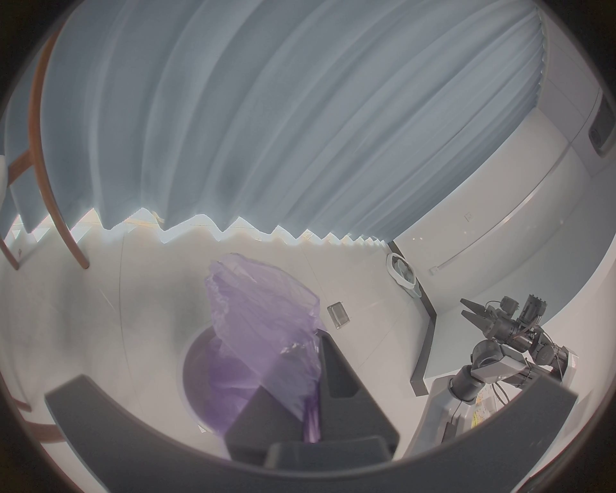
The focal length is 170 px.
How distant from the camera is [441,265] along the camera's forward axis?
160.9 centimetres

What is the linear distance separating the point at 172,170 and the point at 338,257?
993 millimetres

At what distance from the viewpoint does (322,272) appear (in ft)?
3.003

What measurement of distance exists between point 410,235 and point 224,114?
2.133 metres

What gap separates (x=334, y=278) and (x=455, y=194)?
1.755 m

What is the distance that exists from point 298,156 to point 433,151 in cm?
78.8

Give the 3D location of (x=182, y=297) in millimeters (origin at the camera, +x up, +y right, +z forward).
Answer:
(-154, -387, 427)

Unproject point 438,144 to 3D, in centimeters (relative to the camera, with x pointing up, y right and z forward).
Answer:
(56.3, 71.4, 67.7)

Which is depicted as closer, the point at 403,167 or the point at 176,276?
the point at 176,276

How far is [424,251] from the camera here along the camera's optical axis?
1.744 m

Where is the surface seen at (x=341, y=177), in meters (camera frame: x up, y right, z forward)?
(0.299, 0.142, 0.674)

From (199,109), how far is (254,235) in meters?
0.574

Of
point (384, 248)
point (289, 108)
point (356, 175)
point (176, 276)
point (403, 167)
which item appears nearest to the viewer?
point (289, 108)

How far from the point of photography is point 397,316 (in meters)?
1.163

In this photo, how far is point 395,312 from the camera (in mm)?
1185

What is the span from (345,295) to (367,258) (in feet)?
1.969

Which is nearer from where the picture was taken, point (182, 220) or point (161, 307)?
point (161, 307)

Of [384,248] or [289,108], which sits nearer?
[289,108]

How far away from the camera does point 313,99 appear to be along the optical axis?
392mm

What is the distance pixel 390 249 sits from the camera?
2022 millimetres

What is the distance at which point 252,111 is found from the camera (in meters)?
0.357

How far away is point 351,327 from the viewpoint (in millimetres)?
799

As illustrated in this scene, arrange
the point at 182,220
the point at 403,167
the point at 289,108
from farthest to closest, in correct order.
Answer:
the point at 403,167
the point at 182,220
the point at 289,108
